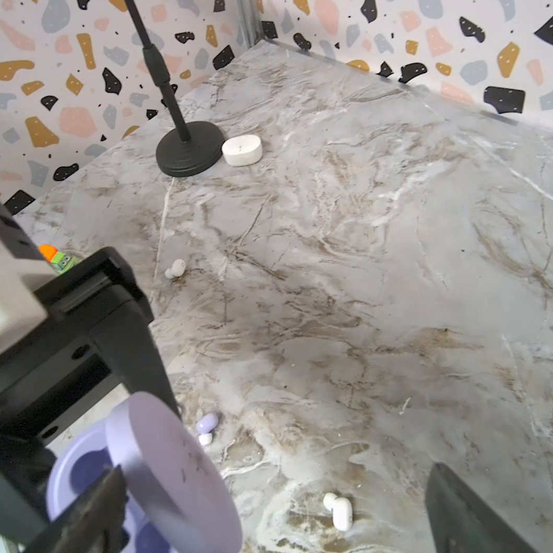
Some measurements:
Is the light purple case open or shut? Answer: Open
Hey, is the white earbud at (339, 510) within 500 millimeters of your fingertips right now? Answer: yep
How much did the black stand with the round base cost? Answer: The photo doesn't show what the black stand cost, so I can't tell.
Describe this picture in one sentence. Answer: A robot gripper is at a light purple case above a grey and brown marble-patterned surface with small earbud-like pieces scattered on it, a black stand and a small white object further back, and a colourful speckled backdrop.
